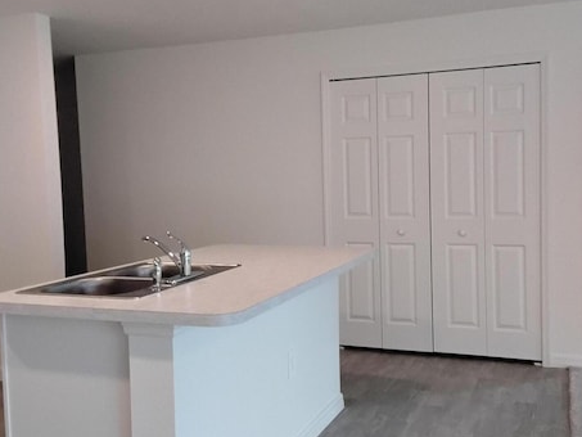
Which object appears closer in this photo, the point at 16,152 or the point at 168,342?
the point at 168,342

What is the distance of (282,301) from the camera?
210cm

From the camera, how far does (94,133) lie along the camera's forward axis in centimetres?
511

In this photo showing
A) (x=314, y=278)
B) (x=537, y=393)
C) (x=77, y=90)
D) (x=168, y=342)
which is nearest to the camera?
(x=168, y=342)

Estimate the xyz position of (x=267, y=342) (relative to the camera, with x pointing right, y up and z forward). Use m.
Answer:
(-0.09, -0.50, 2.56)

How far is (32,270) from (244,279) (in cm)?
209

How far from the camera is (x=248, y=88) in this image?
4.54 m

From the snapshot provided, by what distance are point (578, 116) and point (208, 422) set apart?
111 inches

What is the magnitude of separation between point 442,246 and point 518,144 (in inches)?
31.3

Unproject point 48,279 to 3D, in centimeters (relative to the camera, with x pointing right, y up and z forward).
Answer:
(-145, -37, 389)

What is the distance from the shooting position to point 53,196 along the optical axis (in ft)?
12.7

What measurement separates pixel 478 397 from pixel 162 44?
323 cm

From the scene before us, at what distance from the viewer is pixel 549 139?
12.3ft

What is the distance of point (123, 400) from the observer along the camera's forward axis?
6.74ft

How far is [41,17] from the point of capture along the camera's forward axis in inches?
150

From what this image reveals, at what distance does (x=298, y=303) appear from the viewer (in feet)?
9.31

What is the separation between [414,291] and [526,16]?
185cm

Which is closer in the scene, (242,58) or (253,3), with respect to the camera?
(253,3)

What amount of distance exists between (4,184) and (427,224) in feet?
8.72

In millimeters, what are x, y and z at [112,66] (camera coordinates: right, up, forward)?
(-1382, 1181, 4992)

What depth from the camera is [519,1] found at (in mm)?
3631

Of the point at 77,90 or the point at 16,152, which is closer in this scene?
the point at 16,152

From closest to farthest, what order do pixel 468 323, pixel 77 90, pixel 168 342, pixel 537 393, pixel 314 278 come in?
pixel 168 342 → pixel 314 278 → pixel 537 393 → pixel 468 323 → pixel 77 90
